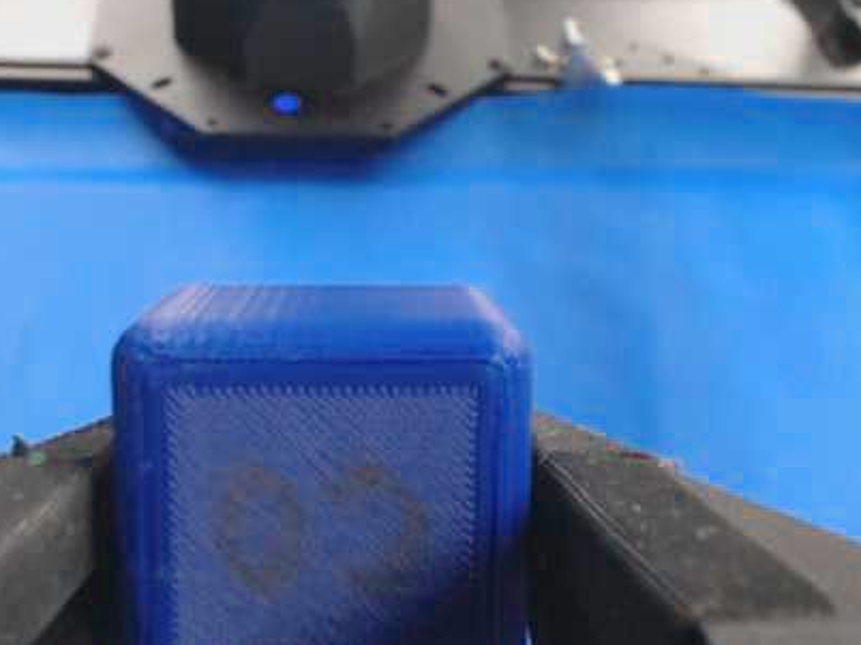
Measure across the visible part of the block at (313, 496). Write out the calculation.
Real size ≈ 4.2 cm
Endpoints: (114, 496), (530, 496)
Size in pixels = 530 − 114 = 416 px
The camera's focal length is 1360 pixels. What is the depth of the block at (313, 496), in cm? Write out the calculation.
Distance from the camera = focal length × real size ÷ size in pixels = 1360 × 4.2 ÷ 416 = 13.7 cm
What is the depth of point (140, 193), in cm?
56.6
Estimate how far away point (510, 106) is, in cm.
59.4
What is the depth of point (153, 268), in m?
0.535
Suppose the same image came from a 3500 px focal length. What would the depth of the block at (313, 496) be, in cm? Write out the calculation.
Distance from the camera = focal length × real size ÷ size in pixels = 3500 × 4.2 ÷ 416 = 35.3 cm
